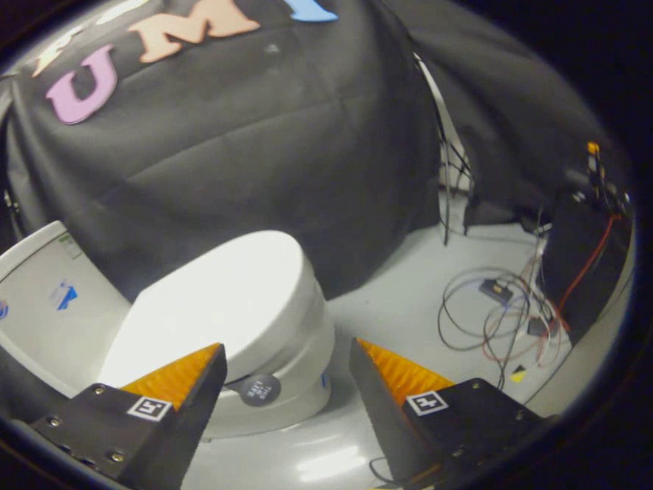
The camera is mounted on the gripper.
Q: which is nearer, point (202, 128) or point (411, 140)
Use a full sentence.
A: Of point (202, 128) and point (411, 140), the lower depth value goes to point (202, 128).
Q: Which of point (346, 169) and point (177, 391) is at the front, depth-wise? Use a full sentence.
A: In this photo, of point (346, 169) and point (177, 391), the one closer to the camera is point (177, 391).
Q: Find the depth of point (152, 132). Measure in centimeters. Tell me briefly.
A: The distance from the camera to point (152, 132) is 47.7 cm.
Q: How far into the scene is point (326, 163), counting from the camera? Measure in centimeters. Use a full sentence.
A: Seen from the camera, point (326, 163) lies at a depth of 66.1 cm.
